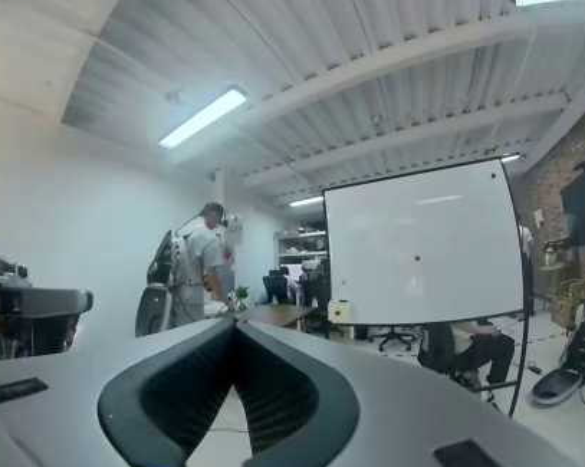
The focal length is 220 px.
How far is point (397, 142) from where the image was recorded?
12.319 feet

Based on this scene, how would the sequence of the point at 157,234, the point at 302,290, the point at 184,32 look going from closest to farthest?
the point at 184,32
the point at 157,234
the point at 302,290

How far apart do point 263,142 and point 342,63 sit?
199.1 centimetres

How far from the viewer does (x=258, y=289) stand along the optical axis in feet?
17.827

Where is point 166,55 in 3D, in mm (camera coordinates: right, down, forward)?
(-1253, -1906, 1576)

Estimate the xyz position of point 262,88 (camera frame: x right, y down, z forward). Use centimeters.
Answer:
(-30.6, -184.4, 239.7)

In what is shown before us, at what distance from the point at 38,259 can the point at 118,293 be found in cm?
125.5

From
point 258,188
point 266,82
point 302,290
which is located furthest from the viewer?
point 258,188

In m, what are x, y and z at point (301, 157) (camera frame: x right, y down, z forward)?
(0.222, -1.581, 4.446)

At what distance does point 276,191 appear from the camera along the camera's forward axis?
6455 millimetres

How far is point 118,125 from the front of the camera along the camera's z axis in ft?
8.107

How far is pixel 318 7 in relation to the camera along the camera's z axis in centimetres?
140.8

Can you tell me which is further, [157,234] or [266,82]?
[157,234]

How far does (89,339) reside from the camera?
2087 millimetres

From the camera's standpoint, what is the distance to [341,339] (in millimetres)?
4169

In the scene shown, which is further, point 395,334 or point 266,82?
point 395,334

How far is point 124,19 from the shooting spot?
3.319 feet

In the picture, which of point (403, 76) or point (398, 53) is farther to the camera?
point (403, 76)

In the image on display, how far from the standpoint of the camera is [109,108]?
206.2 cm

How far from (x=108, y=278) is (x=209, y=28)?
3462 millimetres

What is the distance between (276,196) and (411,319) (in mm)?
5654

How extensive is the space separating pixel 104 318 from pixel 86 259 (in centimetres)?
90.6

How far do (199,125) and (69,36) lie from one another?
6.020 ft
